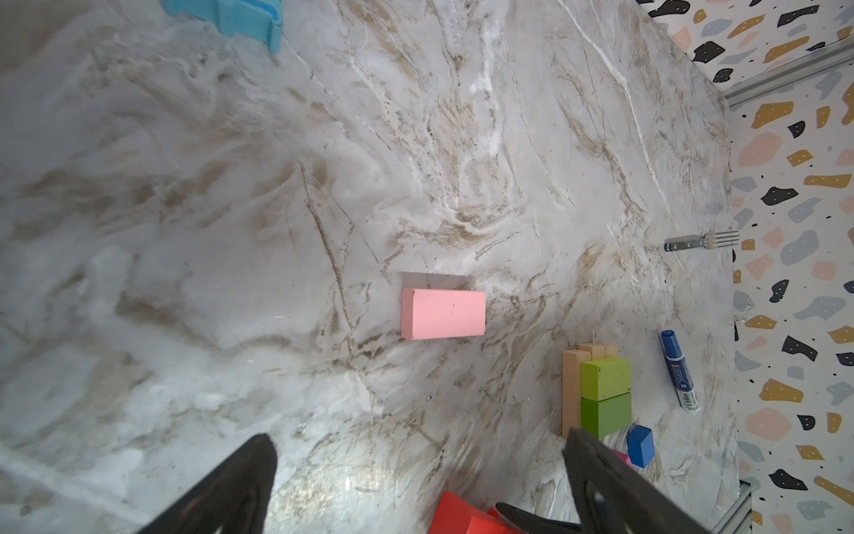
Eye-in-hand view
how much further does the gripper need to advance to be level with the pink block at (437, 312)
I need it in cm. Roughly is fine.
It's 10cm.
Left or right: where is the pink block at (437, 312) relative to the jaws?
Right, that's it.
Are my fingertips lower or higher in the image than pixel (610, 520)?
In the image, the fingertips appear higher than pixel (610, 520).
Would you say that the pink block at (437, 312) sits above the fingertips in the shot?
Yes.
